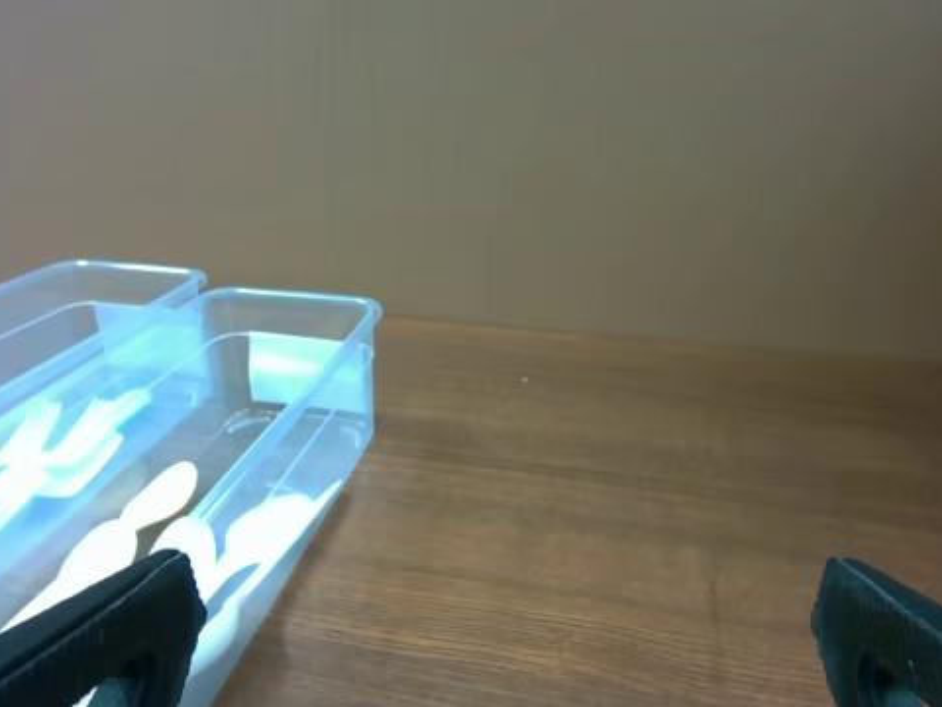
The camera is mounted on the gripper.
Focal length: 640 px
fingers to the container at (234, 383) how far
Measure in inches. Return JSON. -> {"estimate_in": 17.1}
